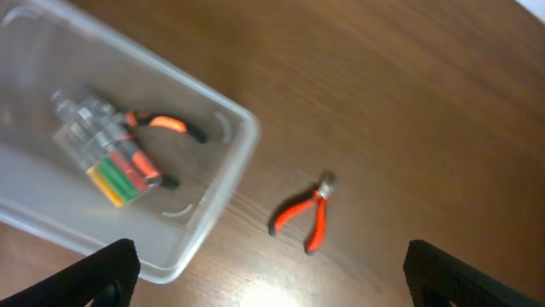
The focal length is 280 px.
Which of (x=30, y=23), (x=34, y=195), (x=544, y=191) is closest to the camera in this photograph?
(x=30, y=23)

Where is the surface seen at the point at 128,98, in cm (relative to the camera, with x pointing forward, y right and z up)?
(32.6, -16.8, 6.4)

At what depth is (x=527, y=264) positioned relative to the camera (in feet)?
1.354

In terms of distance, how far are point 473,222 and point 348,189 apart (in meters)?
0.196

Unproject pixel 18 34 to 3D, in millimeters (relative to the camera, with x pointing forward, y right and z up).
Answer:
(306, -281, 132)

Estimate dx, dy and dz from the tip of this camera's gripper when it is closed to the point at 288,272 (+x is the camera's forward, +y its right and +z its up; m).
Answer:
(0.284, 0.025, -0.130)

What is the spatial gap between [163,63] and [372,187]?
30.7 cm

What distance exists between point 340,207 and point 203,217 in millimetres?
182

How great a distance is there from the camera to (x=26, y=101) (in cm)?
31.7

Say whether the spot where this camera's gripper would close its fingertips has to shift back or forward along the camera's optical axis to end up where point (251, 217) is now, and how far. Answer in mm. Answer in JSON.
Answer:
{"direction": "forward", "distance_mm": 268}

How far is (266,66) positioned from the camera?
0.337 metres

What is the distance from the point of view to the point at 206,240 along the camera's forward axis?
0.361m

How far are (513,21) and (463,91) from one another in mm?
107

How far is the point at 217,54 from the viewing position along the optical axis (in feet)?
1.080

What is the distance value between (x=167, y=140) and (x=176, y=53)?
0.104 m

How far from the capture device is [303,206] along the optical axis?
1.180ft

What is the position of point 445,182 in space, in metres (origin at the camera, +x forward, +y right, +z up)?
(0.381, 0.244, -0.041)

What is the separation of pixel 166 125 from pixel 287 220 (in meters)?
0.193

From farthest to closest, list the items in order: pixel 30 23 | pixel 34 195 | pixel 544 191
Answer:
1. pixel 544 191
2. pixel 34 195
3. pixel 30 23

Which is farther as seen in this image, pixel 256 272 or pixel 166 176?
pixel 256 272

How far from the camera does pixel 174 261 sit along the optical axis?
36.1 cm

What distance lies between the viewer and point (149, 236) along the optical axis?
13.91 inches

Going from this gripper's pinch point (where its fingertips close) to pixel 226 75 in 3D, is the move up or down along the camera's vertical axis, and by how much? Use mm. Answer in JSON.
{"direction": "up", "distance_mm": 128}

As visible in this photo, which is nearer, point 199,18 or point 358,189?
point 199,18

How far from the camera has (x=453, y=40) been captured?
35.3 centimetres

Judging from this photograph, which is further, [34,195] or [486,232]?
[486,232]

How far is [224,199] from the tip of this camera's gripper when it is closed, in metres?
0.268
